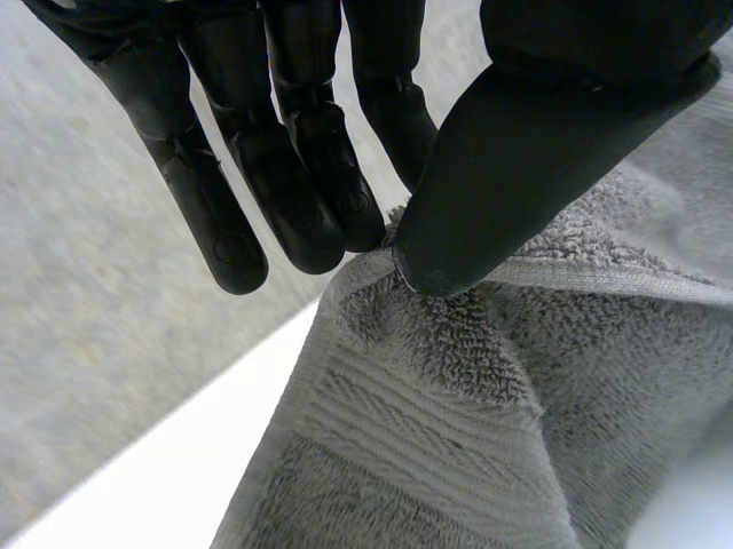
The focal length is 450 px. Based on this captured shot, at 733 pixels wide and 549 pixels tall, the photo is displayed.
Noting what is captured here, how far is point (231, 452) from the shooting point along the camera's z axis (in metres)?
0.504

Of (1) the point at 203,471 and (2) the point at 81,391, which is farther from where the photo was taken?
(2) the point at 81,391

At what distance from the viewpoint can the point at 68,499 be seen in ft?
1.975

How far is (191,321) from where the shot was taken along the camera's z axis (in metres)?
0.686

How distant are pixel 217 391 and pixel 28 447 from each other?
24.4cm

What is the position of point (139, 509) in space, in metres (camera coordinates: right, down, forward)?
(-0.253, 0.257, 0.494)

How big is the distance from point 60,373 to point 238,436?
279mm

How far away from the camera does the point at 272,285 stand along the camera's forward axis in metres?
0.753

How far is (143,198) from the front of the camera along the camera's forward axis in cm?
63.9

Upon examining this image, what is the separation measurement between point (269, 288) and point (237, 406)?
221 millimetres

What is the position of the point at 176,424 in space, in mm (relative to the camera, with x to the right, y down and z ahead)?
(-269, 208, 632)

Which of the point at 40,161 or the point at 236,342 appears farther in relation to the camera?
the point at 236,342

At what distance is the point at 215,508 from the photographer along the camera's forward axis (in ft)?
1.416

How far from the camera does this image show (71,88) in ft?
1.920

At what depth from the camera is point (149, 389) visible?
661 millimetres

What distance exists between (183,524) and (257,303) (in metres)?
0.367

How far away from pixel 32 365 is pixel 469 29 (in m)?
0.984

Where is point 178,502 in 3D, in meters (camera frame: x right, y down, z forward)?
(-0.199, 0.236, 0.469)

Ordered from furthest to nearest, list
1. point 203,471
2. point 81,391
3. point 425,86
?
point 425,86, point 81,391, point 203,471

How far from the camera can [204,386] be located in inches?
27.57

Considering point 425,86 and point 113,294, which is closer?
point 113,294

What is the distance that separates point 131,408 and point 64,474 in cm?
11.3

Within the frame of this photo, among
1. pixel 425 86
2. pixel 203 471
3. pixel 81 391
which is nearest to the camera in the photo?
pixel 203 471
